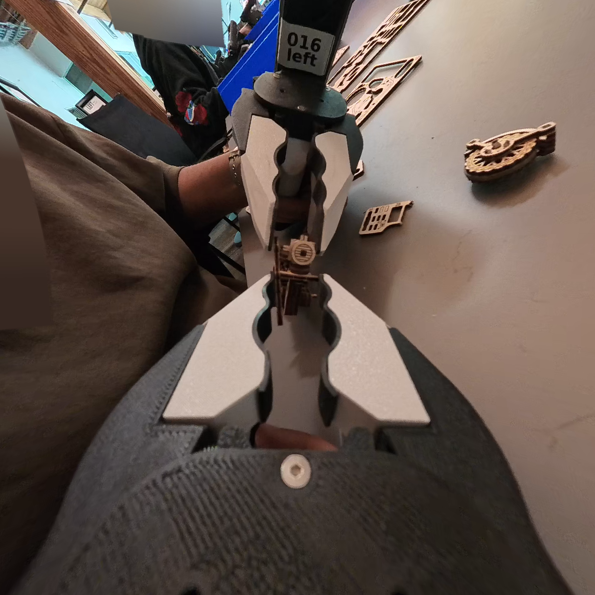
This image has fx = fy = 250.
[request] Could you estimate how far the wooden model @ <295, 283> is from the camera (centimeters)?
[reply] About 15.2 centimeters
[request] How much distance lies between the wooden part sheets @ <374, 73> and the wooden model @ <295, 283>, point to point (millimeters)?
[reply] About 389 millimeters
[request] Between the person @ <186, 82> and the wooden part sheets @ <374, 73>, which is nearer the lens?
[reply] The wooden part sheets
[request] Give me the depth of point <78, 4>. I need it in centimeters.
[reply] About 425.4 centimeters
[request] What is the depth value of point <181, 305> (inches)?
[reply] About 10.3 inches
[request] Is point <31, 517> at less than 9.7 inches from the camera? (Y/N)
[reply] Y
